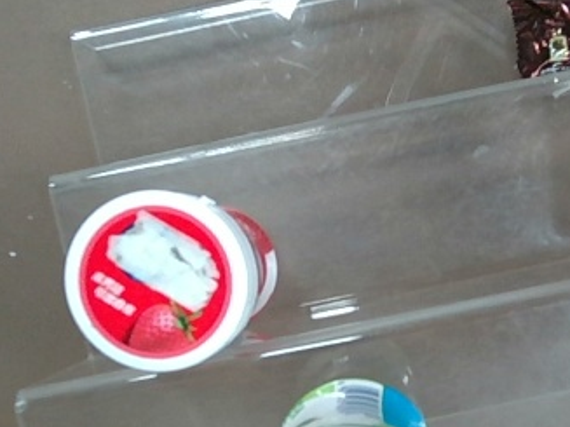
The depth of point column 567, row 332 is 21.1 centimeters.
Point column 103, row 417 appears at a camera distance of 22.5 centimeters.
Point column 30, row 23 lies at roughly 39.5 centimeters from the camera.
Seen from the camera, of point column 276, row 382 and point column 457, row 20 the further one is point column 457, row 20.
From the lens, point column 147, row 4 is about 38.8 centimeters away.
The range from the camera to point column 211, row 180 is 29.1 centimeters.
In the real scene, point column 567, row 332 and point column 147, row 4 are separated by 28.5 centimeters, point to point.
